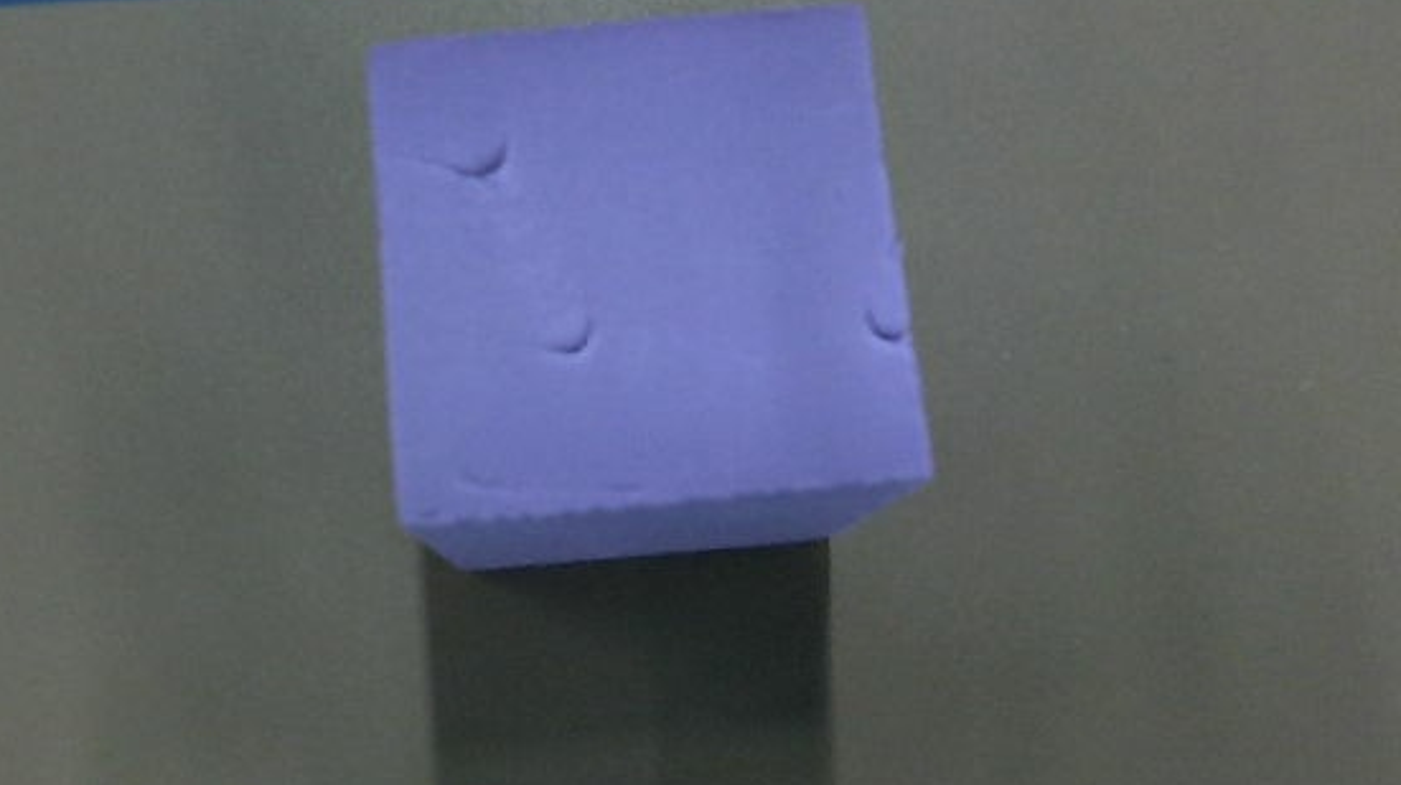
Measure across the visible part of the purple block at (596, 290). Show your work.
Actual span ≈ 6.1 cm
Endpoints: (384, 309), (901, 265)
Span in the image = sqrt((901 - 384)^2 + (309 - 265)^2) = 519 px
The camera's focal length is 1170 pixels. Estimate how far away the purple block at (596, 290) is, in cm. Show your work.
Distance from the camera = focal length * actual span / span in the image = 1170 * 6.1 / 519 = 13.8 cm
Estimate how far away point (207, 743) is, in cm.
18.9
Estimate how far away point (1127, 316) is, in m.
0.198
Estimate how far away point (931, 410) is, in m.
0.196
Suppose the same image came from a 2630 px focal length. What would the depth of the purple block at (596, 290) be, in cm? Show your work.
Distance from the camera = focal length * actual span / span in the image = 2630 * 6.1 / 519 = 30.9 cm
